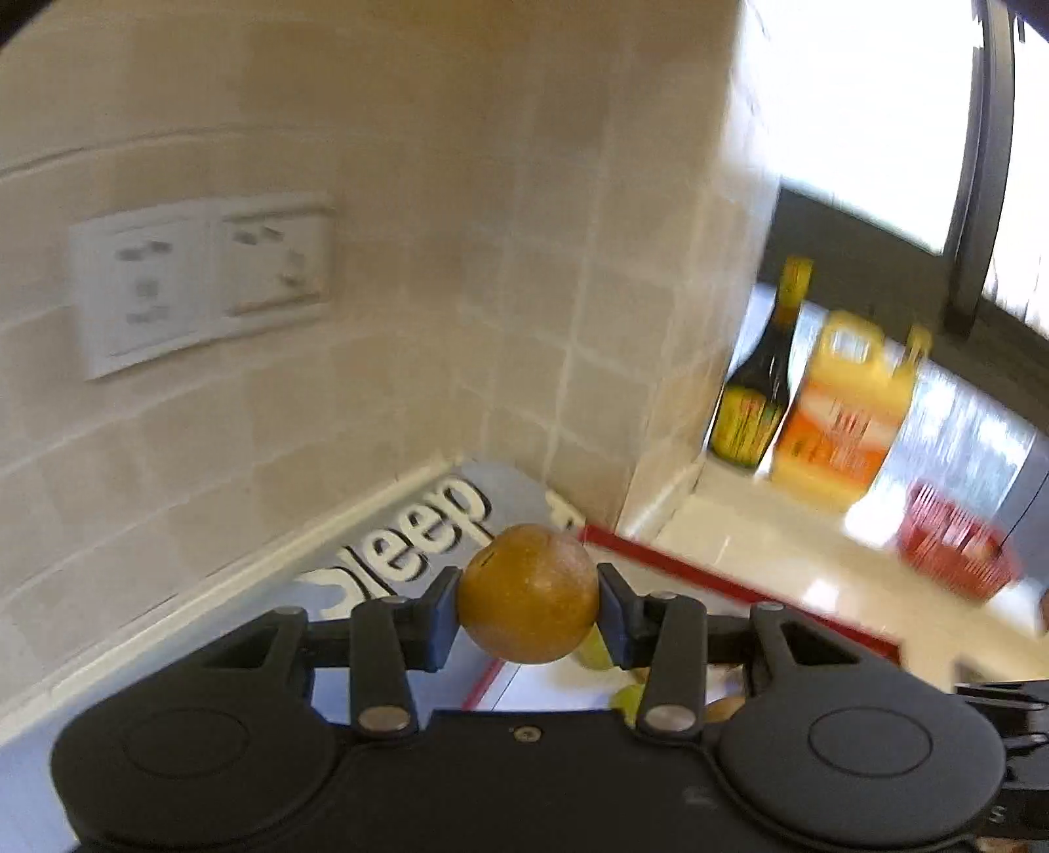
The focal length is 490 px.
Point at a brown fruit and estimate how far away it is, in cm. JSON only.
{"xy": [526, 602], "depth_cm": 12.7}
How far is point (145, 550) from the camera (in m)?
0.247
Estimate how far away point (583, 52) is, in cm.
25.6
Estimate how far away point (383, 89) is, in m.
0.245
